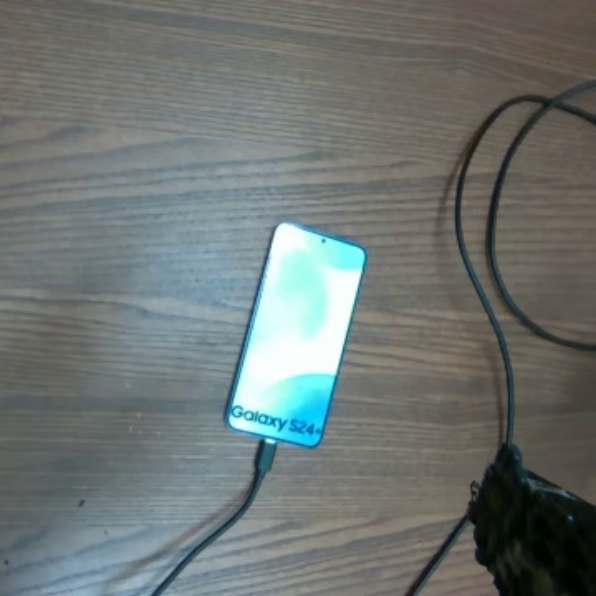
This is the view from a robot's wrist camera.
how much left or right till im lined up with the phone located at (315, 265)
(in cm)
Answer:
6.2 cm to the right
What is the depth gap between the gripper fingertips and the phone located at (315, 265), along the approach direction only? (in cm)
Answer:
roughly 30.5 cm
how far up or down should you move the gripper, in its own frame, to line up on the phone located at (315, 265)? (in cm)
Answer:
8.4 cm down
